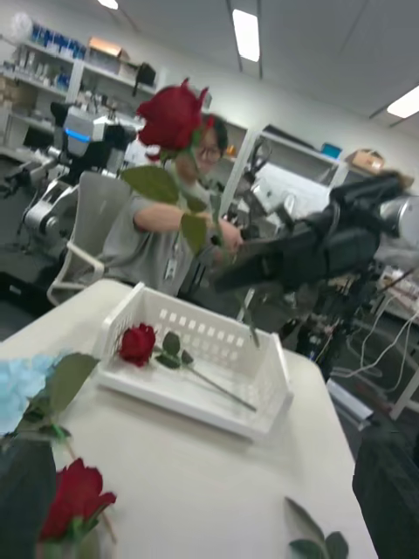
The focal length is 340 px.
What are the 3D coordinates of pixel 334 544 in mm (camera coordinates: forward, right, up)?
(489, 184, -383)

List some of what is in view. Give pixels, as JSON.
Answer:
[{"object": "red flower", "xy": [175, 114]}]

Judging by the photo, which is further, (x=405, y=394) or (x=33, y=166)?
(x=405, y=394)

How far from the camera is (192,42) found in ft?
15.14

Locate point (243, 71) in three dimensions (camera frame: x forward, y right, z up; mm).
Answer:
(4907, 528, 3018)

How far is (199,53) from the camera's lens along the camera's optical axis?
4.87 metres

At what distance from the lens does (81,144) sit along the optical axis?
202.3 centimetres

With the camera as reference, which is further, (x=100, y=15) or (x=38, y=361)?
(x=100, y=15)

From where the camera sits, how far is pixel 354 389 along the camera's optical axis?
2.72m

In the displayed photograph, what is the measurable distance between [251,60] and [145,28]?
1591mm

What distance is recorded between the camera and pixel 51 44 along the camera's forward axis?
509.8cm

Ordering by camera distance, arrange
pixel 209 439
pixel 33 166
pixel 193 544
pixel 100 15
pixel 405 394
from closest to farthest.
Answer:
pixel 193 544 → pixel 209 439 → pixel 33 166 → pixel 405 394 → pixel 100 15

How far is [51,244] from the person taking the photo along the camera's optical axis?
231.4 centimetres

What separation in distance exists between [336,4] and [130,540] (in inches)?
152.21

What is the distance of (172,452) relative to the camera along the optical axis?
0.54m

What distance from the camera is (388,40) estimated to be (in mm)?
3100

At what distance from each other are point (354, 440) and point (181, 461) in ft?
6.41

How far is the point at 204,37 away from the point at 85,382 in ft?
16.25
